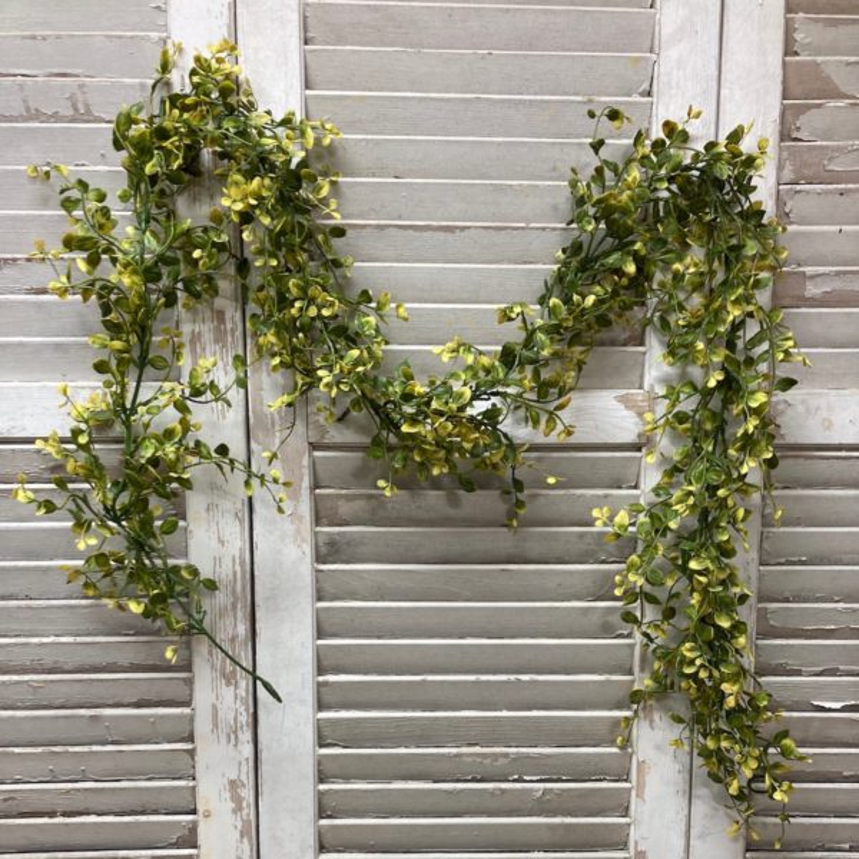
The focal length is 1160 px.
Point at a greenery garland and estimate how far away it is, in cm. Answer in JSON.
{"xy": [440, 421], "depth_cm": 92.8}
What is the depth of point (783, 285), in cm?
97.8
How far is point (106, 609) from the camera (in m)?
0.990
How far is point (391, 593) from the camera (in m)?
0.998
